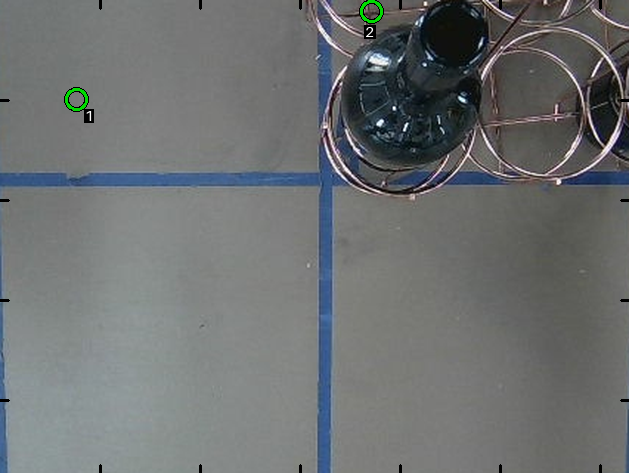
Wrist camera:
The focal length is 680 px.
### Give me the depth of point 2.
49.5cm.

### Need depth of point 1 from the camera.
49.8cm.

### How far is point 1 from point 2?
22.4cm.

